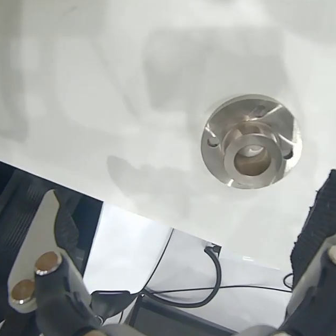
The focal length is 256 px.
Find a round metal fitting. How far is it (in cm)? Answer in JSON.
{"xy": [250, 139], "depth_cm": 12.8}
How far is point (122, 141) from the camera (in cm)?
15.8
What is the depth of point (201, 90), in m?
0.136
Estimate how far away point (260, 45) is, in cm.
12.1
